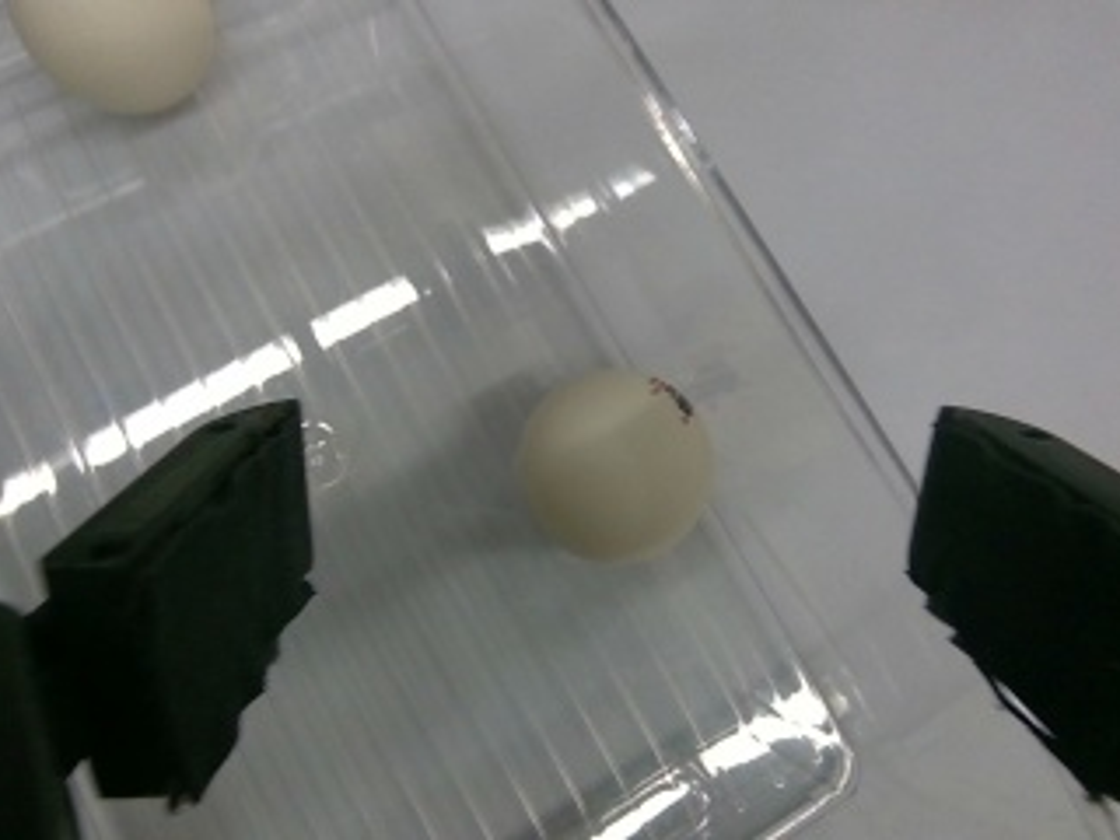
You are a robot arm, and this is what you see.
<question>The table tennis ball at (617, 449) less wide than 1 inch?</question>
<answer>No</answer>
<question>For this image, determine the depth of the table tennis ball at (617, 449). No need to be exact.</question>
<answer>6 inches</answer>
